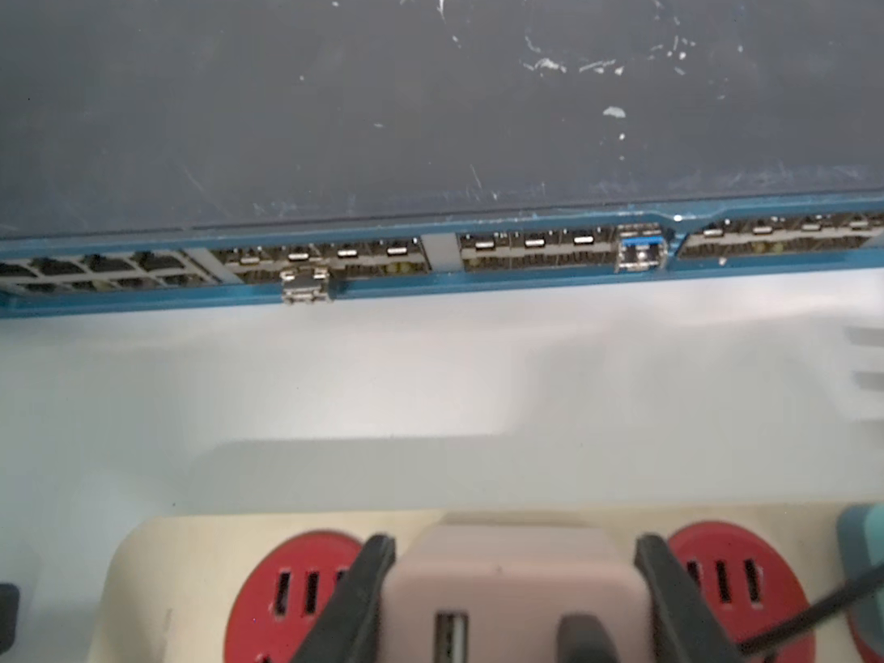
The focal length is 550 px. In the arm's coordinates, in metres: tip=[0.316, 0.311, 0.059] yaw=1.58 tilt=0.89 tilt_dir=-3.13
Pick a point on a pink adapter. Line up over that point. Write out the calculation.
Pink adapter: at (509, 616)
Spot straight below the gripper: (514, 565)
Gap right in the image ≈ -0.001 m
Gap up in the image ≈ -0.005 m
Image right, in the arm's axes = (cos(yaw), sin(yaw)) = (cos(1.58), sin(1.58)) = (-0.009, 1.000)
Image up, in the arm's axes = (-sin(yaw), cos(yaw)) = (-1.000, -0.009)
Move = gap right * image right + gap up * image up = -0.001 * (-0.009, 1.000) + (-0.005) * (-1.000, -0.009) = (0.005, -0.001) m
New position = tip + move = (0.316, 0.311) + (0.005, -0.001) = (0.321, 0.310) m
Length of the move = sqrt(0.005^2 + (-0.001)^2) = 0.005 m
Already lined up (within 0.02 m)? 0.005 < 0.02, so yes
